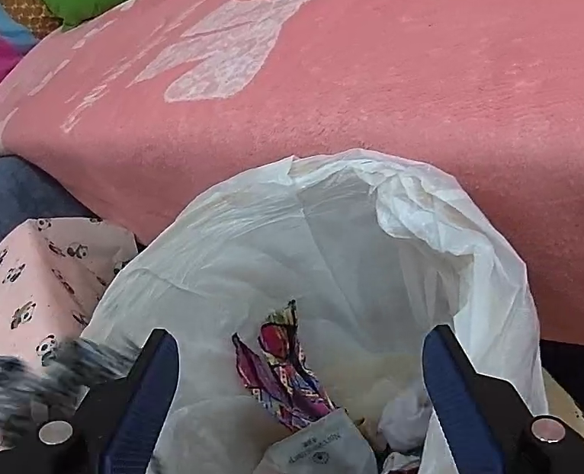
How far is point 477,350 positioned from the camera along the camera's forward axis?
0.164 metres

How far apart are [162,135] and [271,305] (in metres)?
0.173

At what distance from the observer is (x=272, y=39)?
1.331ft

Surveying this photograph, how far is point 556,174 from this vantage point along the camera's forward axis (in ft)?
0.663

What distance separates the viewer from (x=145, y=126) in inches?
16.26

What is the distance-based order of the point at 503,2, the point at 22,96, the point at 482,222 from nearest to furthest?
the point at 482,222, the point at 503,2, the point at 22,96

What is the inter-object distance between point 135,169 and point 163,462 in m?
0.296

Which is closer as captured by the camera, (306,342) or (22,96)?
(306,342)

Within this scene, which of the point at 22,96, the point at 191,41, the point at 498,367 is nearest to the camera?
the point at 498,367

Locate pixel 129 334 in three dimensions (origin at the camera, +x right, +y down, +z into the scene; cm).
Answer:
(-10.7, 6.4, 29.5)

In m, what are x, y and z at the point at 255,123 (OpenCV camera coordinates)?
(-0.026, -0.080, 0.326)

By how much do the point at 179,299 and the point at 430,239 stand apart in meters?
0.183

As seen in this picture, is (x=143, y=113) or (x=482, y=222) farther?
(x=143, y=113)

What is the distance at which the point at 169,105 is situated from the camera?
0.404m

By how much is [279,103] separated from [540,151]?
182 mm

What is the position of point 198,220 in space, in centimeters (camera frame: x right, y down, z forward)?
(-6.3, -1.1, 31.7)

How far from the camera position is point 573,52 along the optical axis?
22.5 cm

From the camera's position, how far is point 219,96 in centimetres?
37.0

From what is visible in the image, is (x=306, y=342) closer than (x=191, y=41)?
Yes

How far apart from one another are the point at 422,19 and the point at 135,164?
30.0 centimetres

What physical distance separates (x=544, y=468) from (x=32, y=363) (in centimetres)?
36.1

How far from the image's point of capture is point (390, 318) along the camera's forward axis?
14.28 inches

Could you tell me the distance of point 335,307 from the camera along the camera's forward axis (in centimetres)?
38.2
